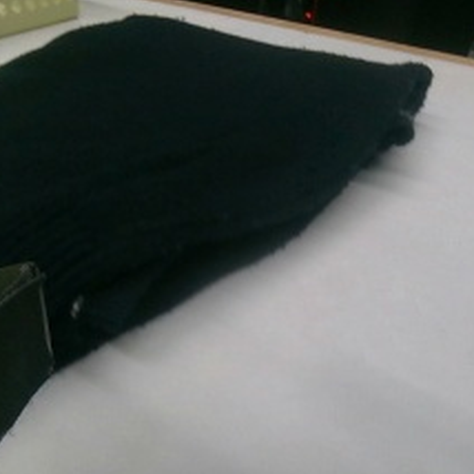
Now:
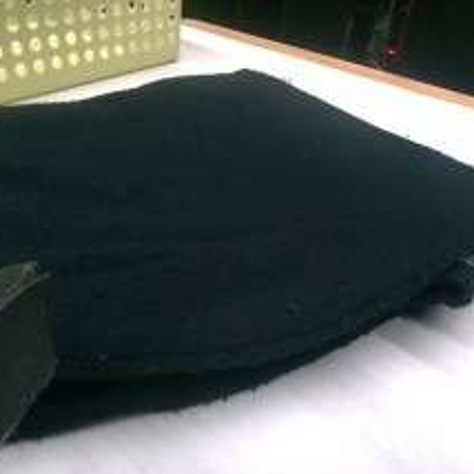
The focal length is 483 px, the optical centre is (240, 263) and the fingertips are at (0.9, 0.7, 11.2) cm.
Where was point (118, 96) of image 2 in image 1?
[35, 56]
